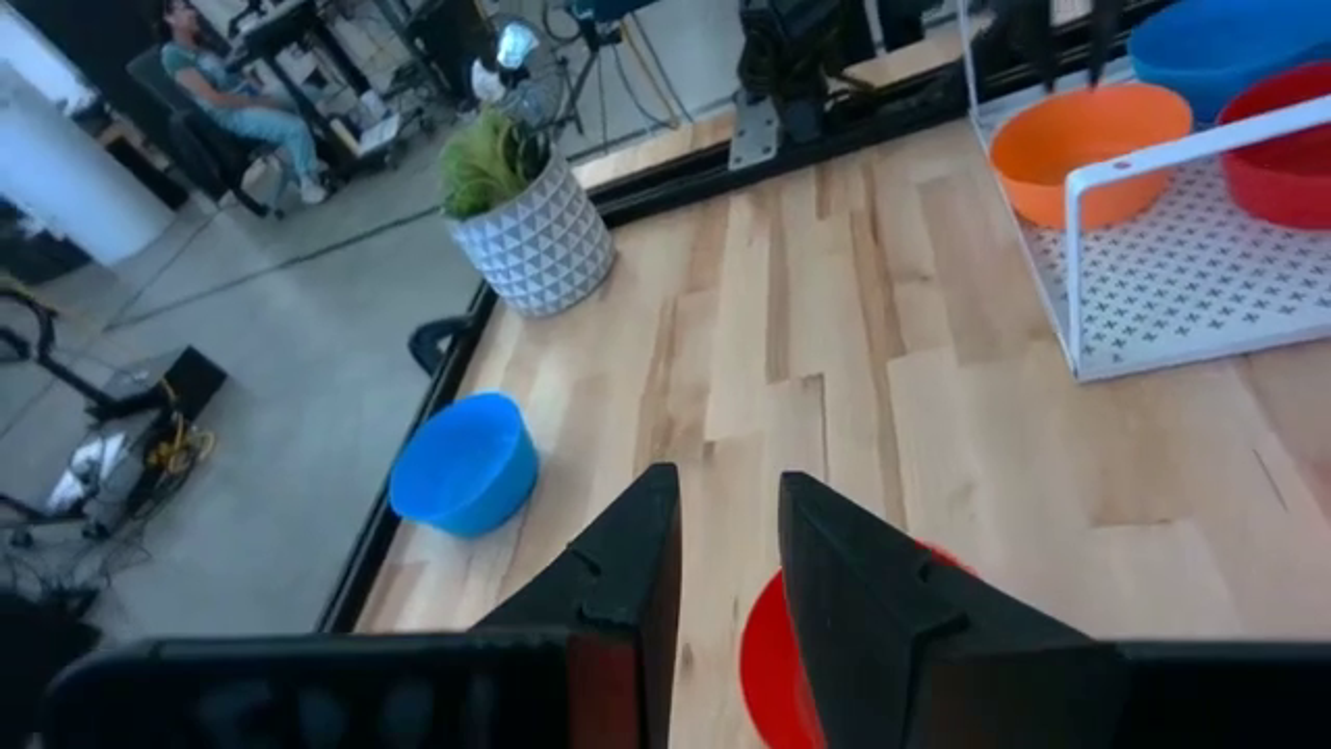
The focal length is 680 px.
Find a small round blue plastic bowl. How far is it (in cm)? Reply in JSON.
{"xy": [464, 471], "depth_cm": 55.9}
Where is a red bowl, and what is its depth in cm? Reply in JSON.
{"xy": [1269, 179], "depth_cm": 37.9}
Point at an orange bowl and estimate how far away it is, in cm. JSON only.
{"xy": [1088, 125], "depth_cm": 50.2}
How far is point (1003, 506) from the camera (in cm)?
36.1
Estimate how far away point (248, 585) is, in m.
2.087
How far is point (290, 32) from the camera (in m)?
3.840
